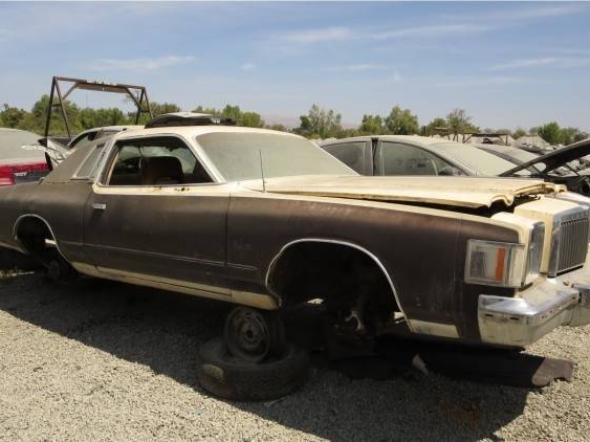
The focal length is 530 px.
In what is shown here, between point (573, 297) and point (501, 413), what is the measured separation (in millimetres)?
798

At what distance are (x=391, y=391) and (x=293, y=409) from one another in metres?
0.62

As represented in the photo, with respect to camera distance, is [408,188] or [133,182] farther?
[133,182]

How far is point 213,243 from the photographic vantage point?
3.25 metres

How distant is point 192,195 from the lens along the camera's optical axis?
11.3 feet

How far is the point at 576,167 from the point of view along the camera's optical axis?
35.0 ft

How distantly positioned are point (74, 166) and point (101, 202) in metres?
0.78

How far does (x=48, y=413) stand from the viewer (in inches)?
119

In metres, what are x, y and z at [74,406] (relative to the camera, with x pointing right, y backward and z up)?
(-1.25, -3.08, -1.06)

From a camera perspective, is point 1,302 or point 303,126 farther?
point 303,126

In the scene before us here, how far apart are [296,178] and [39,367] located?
2135mm

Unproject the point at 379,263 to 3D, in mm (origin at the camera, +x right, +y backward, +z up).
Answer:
(423, -2604, -211)

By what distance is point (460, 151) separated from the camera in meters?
6.45

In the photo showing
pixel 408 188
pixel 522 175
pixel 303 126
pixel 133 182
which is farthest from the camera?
pixel 303 126

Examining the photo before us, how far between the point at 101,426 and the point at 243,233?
128 cm

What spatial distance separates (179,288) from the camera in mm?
3563

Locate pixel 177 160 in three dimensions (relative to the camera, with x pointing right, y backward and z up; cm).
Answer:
(-97, -443, 50)

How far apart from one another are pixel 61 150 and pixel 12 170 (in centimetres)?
115

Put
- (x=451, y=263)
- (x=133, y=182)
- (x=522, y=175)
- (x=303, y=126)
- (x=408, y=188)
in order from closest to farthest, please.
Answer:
(x=451, y=263), (x=408, y=188), (x=133, y=182), (x=522, y=175), (x=303, y=126)

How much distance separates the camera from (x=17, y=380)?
343 centimetres

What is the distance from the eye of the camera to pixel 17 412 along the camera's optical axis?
3048mm

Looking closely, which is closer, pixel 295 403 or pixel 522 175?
pixel 295 403

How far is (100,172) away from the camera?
13.9 ft
